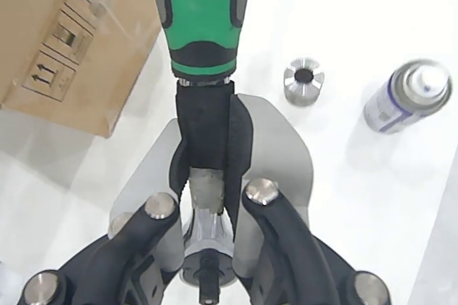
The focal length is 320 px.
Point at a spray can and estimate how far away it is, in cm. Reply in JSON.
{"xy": [407, 96], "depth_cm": 23.9}
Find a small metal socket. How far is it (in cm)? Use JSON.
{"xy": [305, 79], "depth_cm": 30.5}
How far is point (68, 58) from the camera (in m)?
0.291
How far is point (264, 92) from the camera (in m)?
0.366
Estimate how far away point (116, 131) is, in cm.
40.0
